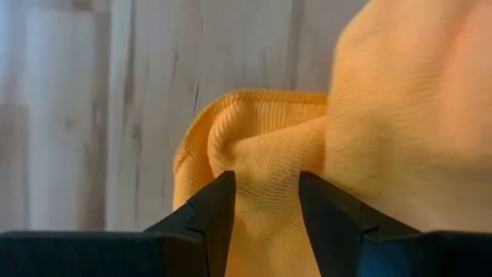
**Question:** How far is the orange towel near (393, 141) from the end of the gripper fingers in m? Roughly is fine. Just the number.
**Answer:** 0.05

